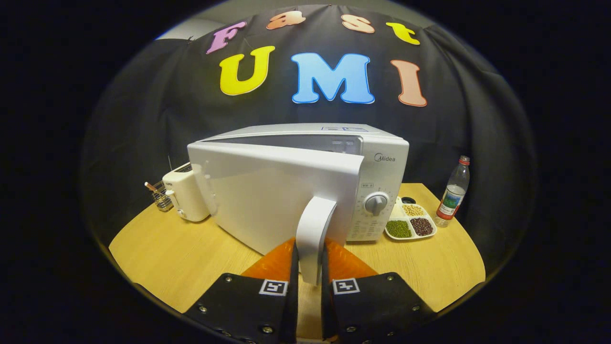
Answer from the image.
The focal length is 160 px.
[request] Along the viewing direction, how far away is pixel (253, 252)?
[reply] About 278mm from the camera.
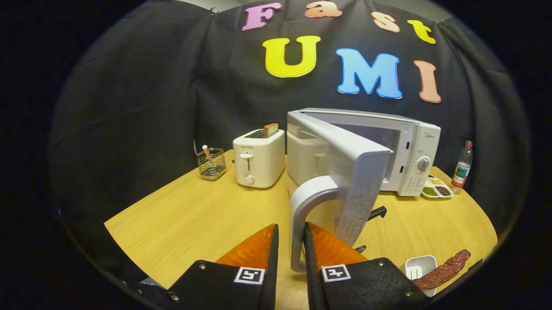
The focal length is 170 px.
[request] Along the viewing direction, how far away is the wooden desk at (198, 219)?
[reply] About 349mm from the camera.
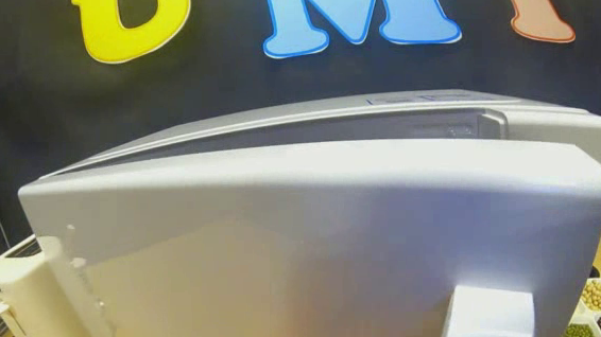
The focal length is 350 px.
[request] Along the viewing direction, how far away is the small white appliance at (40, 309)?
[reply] About 256mm from the camera.
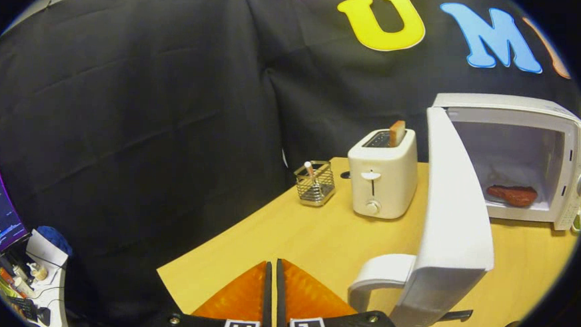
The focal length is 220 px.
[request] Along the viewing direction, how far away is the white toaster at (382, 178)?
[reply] About 377mm from the camera.
